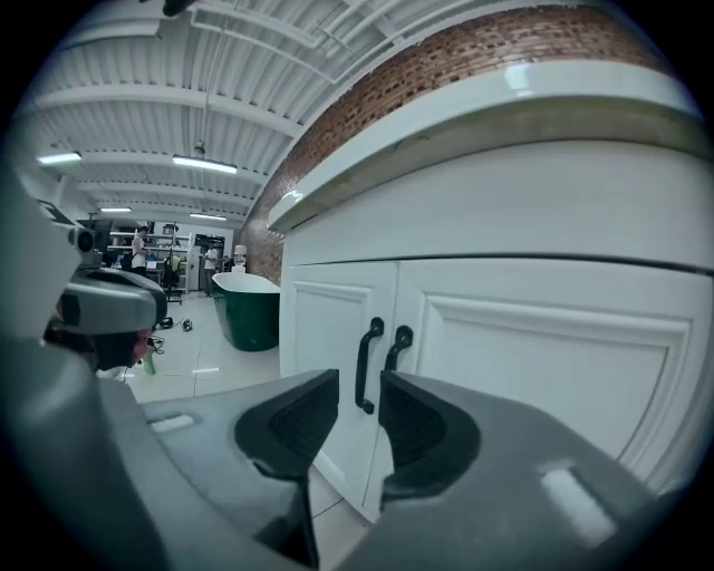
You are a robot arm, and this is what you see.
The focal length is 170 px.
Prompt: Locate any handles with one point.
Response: <363, 364>

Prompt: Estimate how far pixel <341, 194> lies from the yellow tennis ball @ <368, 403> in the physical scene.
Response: I don't see a yellow tennis ball.

